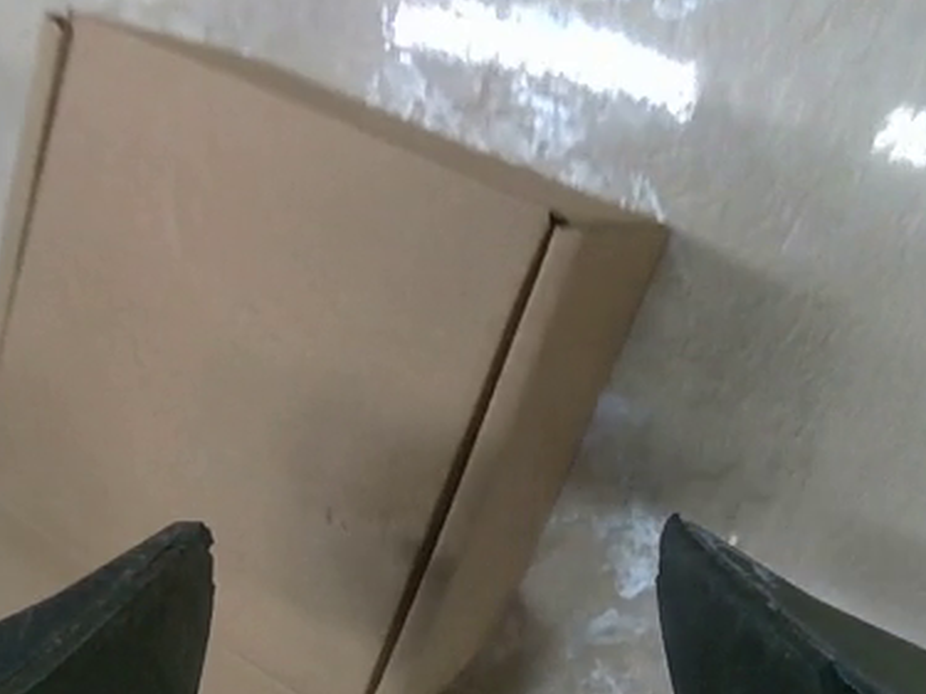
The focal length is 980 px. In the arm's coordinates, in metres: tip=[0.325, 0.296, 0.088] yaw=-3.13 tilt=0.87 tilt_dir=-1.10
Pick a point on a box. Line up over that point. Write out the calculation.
Box: pixel (297, 322)
Going straight down, the gripper lands at: (473, 520)
Error right in the image ≈ -0.031 m
Error up in the image ≈ 0.032 m
Image right, in the arm's axes = (cos(yaw), sin(yaw)) = (cos(-3.13), sin(-3.13)) = (-1.000, -0.012)
Image up, in the arm's axes = (-sin(yaw), cos(yaw)) = (0.012, -1.000)
Move = error right · image right + error up · image up = -0.031 · (-1.000, -0.012) + 0.032 · (0.012, -1.000) = (0.031, -0.032) m
Target = tip + move = (0.325, 0.296) + (0.031, -0.032) = (0.356, 0.264) m
Distance to move = √(0.031² + (-0.032)²) = 0.045 m
Lined up already (within 0.02 m)? 0.045 ≥ 0.02, so no
